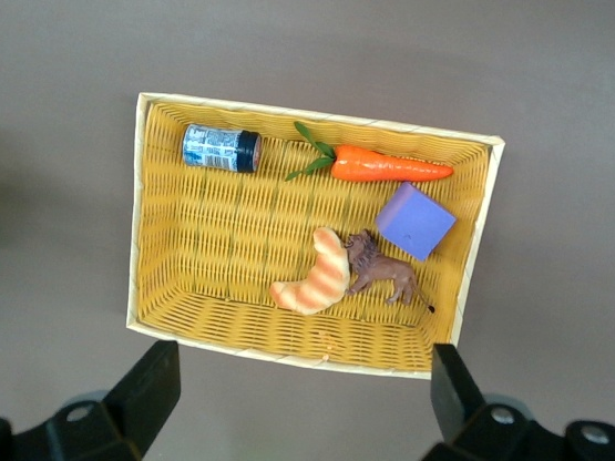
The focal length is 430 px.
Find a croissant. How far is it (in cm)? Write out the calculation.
Position in the image: (309, 295)
Endpoints: (291, 310), (342, 247)
Span in the image = √((342 − 291)² + (310 − 247)²) = 81 px
Physical span ≈ 10.0 cm
Distance = focal length × physical span ÷ span in the image = 430 × 10.0 ÷ 81 = 53.1 cm
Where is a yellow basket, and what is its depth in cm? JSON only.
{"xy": [216, 233], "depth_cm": 54.0}
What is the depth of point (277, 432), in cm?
59.6
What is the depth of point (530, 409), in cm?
57.4
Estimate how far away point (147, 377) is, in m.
0.124
